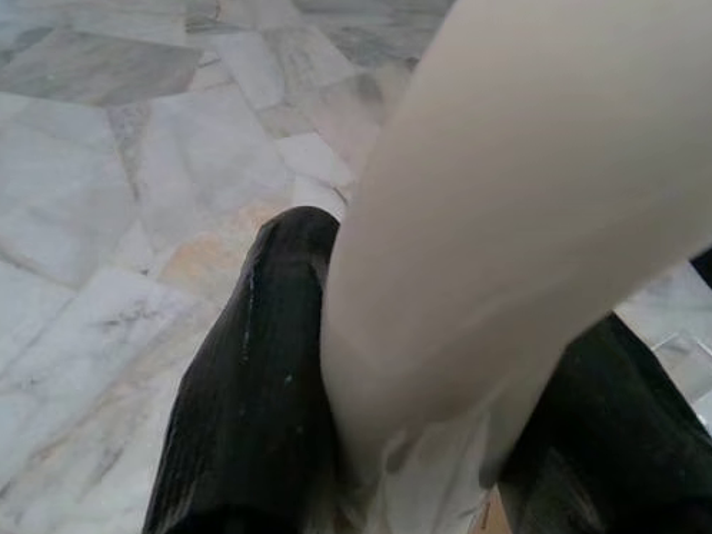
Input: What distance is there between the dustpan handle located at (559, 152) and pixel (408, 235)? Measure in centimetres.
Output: 2.1 centimeters
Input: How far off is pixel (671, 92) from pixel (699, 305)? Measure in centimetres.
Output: 117.1 centimeters
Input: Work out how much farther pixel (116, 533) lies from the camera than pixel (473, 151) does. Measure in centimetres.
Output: 64.7 centimeters
